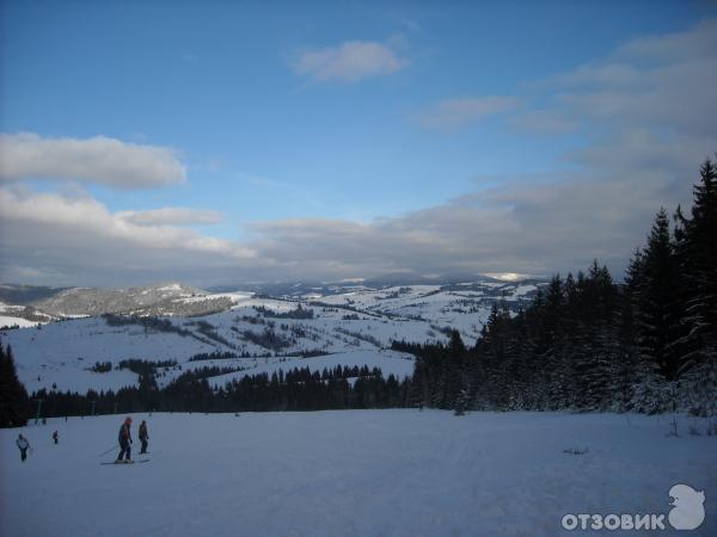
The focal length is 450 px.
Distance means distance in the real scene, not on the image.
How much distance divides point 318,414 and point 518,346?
28268 millimetres

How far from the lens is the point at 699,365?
25.5 metres

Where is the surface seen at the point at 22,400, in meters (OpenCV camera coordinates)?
(-52.52, 20.62, 69.81)

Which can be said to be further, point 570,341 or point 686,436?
point 570,341

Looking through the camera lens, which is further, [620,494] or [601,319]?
[601,319]

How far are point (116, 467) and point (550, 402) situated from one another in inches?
1581

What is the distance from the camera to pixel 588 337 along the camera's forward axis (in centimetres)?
4194

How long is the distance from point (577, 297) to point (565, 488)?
4199 cm

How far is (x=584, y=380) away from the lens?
40312 millimetres

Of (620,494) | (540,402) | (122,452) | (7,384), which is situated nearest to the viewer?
(620,494)

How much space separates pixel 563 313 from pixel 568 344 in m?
5.96

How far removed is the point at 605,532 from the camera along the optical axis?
30.7 ft

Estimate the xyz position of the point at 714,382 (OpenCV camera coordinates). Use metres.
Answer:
(18.66, 5.99, 23.47)

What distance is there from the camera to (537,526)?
9766mm

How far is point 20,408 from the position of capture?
225 feet

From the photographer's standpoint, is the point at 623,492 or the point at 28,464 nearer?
the point at 623,492

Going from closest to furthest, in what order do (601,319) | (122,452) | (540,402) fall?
1. (122,452)
2. (601,319)
3. (540,402)

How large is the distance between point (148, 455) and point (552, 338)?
4190 centimetres

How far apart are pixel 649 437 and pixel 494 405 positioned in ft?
131

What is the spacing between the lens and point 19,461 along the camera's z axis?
2644cm

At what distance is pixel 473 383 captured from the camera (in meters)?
62.0

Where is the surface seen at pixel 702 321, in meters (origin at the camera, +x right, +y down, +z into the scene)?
(20.09, 3.11, 26.14)

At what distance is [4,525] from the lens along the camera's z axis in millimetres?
11969
